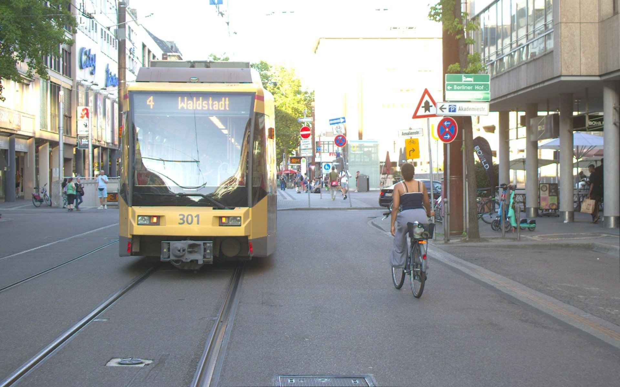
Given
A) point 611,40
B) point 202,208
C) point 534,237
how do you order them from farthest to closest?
point 611,40 > point 534,237 > point 202,208

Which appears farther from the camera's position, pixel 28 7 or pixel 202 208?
pixel 28 7

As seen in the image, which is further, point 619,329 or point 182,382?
point 619,329

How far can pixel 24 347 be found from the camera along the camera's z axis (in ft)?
32.7

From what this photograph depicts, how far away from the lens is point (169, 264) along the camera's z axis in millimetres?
15660

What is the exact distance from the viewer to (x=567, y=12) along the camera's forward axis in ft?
92.8

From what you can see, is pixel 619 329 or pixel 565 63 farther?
pixel 565 63

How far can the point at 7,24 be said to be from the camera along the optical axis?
111ft

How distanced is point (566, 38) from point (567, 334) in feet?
60.6

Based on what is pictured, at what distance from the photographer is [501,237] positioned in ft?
87.9

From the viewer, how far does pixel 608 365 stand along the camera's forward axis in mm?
9321

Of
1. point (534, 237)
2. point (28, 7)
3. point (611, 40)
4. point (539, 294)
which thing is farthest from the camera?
point (28, 7)

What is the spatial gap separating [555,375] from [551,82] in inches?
876

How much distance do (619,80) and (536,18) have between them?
199 inches

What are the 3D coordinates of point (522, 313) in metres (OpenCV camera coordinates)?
(2.48, 1.42, 12.76)

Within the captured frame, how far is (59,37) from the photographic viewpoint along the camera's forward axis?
3577 centimetres

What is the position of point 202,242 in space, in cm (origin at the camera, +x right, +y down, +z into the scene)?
(-157, 78, 1651)

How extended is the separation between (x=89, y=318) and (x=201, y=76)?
595 centimetres

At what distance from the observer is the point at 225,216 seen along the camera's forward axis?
52.4 ft

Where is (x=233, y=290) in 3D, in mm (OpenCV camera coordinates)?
(-1013, 1367, 15042)

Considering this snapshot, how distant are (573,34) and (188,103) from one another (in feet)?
47.5

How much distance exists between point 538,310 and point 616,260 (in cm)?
718

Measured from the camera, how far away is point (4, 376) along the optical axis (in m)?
8.66
